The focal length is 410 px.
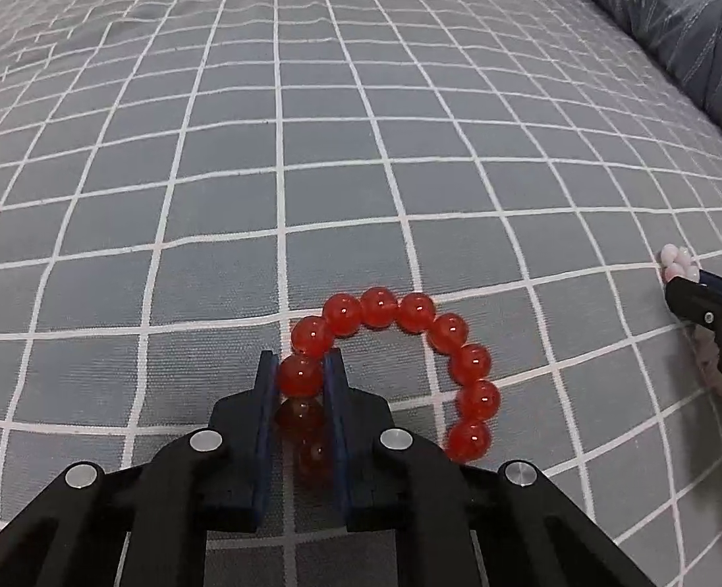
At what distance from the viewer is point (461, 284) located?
15.3 centimetres

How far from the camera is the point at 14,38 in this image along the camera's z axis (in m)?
0.242

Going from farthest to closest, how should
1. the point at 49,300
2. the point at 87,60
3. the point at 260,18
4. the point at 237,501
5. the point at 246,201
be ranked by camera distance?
the point at 260,18
the point at 87,60
the point at 246,201
the point at 49,300
the point at 237,501

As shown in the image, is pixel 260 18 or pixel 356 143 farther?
pixel 260 18

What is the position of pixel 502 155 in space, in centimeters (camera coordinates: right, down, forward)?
(7.9, -7.3, 20.3)

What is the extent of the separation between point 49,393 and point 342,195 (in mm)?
140

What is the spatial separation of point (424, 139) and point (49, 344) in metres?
0.197

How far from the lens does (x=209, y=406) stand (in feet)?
0.379

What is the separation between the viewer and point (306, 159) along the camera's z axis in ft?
0.590

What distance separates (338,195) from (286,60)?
134 millimetres

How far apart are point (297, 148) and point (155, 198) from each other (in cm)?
7.1

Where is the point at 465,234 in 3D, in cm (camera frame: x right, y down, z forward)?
(4.5, -2.4, 16.7)

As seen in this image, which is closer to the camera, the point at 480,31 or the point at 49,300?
the point at 49,300

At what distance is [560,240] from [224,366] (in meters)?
0.155

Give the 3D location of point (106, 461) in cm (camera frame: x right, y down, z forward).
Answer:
(-7.6, 5.4, 9.9)

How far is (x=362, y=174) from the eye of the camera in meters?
0.179

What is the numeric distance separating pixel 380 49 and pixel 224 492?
0.959 feet

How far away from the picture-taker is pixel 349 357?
13.1 cm

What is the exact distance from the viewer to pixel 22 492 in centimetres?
8.5

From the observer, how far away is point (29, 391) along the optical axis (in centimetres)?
10.4

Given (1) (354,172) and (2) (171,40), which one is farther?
(2) (171,40)

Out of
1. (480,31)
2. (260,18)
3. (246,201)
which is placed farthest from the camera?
(480,31)

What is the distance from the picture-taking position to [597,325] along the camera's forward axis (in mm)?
152
